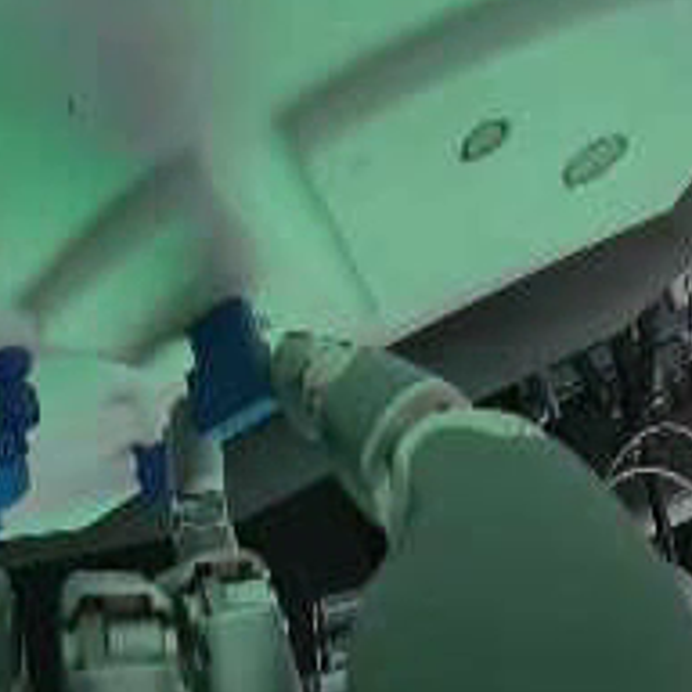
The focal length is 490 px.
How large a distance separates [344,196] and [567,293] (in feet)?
0.82

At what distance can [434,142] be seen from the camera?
0.11 metres

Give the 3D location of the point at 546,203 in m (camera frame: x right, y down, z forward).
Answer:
(0.067, -0.042, 0.161)

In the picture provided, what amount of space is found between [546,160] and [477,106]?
0.04 metres

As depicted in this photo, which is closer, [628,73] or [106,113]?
[106,113]

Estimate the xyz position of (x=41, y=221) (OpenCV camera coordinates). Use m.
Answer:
(-0.058, -0.023, 0.085)

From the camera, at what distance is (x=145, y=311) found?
4.58 inches

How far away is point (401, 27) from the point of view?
0.09m

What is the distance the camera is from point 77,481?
0.21 meters

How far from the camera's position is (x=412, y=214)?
0.440 ft

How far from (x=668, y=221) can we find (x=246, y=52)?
0.891 feet

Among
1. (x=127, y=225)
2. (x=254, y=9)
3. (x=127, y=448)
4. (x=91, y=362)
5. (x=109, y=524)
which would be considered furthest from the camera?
(x=109, y=524)

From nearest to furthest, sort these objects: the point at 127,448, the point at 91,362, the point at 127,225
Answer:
the point at 127,225 < the point at 91,362 < the point at 127,448

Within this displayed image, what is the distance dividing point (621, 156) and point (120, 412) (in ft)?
0.63

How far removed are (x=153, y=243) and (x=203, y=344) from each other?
3.8cm

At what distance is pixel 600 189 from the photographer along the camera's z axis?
0.546ft

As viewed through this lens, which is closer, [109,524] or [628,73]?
[628,73]

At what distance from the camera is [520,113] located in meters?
0.11

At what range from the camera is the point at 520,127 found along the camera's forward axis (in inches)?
4.51

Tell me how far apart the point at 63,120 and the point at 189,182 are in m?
0.03

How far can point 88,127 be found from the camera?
76 mm

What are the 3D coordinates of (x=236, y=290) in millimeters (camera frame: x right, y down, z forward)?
(-29, -13, 131)

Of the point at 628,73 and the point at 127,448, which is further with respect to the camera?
the point at 127,448
